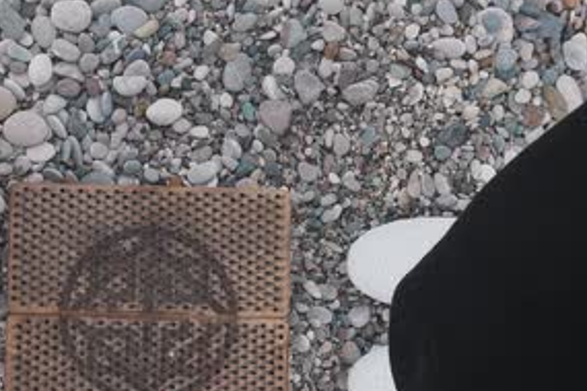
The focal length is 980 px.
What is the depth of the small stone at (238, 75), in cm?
146.5
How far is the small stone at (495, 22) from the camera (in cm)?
148.3
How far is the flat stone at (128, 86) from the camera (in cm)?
146.1
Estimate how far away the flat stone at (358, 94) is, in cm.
146.4
